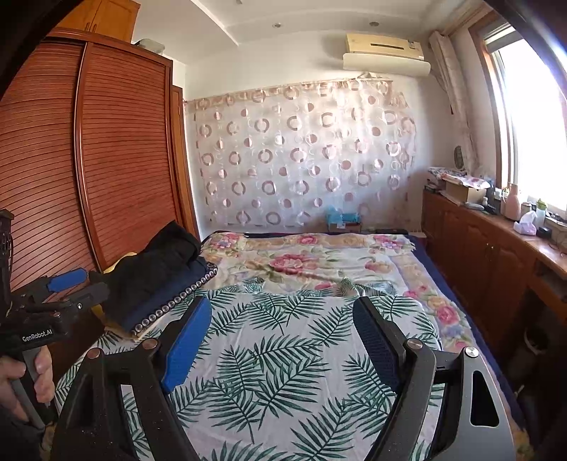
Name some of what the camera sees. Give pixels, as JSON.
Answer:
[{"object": "soft black garment", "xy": [167, 255]}]

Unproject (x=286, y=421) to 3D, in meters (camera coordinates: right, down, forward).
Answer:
(0.009, 0.289, 0.269)

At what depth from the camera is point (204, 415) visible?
0.907 ft

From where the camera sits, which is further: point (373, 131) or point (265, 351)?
point (373, 131)

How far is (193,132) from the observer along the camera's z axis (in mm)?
2111

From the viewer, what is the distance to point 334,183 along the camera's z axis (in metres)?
2.139

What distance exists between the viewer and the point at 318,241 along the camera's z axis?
4.967 ft

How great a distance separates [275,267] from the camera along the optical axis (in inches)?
48.39

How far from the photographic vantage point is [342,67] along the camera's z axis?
1645 millimetres

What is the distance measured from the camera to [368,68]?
1.526 m

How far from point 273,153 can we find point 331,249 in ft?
4.096

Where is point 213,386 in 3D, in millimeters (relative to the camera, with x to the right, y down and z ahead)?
(-127, 271, 338)

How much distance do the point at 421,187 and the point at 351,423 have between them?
2.388 metres

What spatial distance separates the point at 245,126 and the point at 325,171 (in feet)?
3.145

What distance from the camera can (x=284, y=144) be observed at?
205.7cm

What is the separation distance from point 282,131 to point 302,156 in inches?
13.15

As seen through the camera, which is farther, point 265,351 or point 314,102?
point 314,102

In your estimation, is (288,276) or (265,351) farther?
(288,276)
